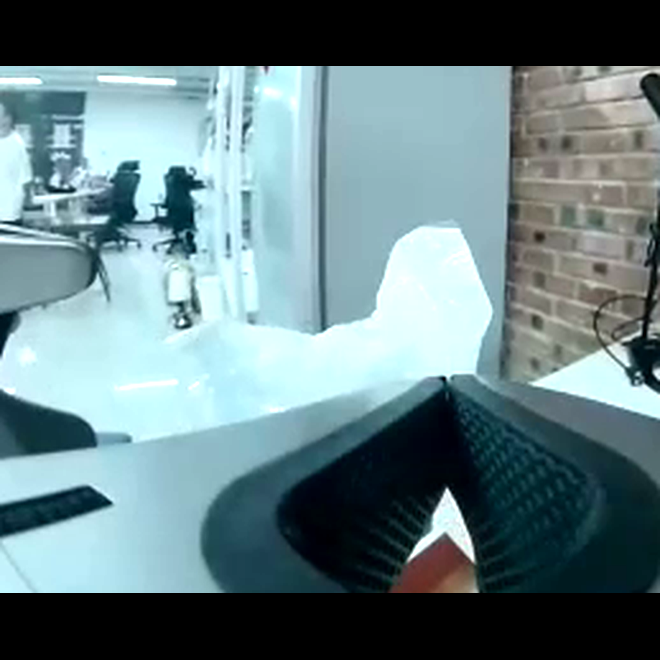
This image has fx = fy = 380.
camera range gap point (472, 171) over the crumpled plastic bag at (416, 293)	25 in
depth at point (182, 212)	187 in
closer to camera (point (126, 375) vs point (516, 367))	point (516, 367)
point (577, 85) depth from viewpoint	24 in
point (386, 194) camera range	29 in
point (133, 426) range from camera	67 in
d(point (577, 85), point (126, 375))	94 in
